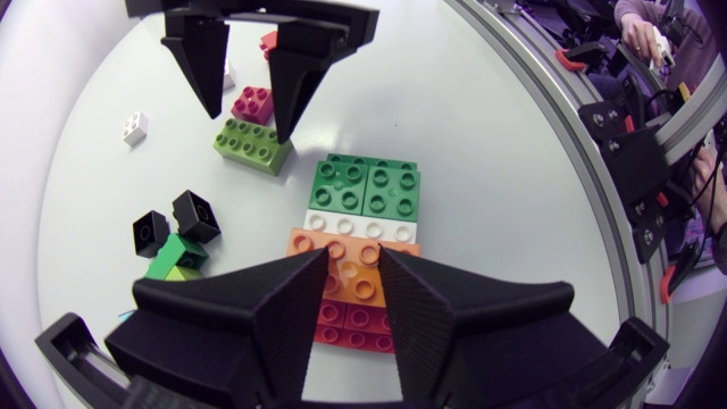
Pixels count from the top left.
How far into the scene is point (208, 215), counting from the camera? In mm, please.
182 mm
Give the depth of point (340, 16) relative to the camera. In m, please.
0.103 m
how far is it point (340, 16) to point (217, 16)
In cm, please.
7.7 cm
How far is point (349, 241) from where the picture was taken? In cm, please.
12.6 cm
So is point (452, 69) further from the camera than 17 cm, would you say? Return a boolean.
true
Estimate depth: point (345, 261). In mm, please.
123 mm
